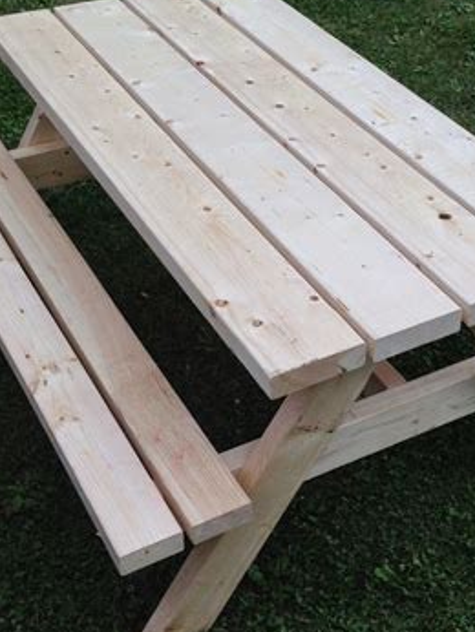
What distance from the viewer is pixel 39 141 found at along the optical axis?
3.40m

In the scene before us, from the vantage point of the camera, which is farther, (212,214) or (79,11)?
(79,11)

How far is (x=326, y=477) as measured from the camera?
8.68 ft

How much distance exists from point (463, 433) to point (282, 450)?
2.66ft

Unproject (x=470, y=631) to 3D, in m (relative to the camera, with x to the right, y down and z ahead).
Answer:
(0.47, 0.64, 2.28)

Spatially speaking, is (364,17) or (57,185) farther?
(364,17)

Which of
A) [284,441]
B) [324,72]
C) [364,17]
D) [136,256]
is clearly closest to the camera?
[284,441]

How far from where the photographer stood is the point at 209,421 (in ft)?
9.22

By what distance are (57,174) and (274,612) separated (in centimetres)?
158

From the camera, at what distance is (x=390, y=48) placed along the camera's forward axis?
4.56 m

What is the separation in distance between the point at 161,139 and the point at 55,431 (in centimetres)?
70

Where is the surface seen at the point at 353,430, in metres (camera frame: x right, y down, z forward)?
(0.23, 0.23, 2.28)

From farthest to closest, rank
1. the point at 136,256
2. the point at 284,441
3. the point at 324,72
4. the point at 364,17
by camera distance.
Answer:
the point at 364,17, the point at 136,256, the point at 324,72, the point at 284,441

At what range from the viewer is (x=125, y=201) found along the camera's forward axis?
227 cm

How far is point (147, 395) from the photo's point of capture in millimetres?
2223

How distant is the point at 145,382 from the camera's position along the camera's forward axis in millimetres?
2260

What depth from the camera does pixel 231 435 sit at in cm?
278

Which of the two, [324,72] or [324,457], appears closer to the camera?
[324,457]

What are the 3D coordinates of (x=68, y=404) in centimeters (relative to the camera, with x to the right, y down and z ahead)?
(-33, 17, 221)

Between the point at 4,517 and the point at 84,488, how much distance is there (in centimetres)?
60

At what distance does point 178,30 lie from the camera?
2.97 meters

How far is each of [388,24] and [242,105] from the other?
237 cm

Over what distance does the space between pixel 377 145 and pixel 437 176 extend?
7.0 inches
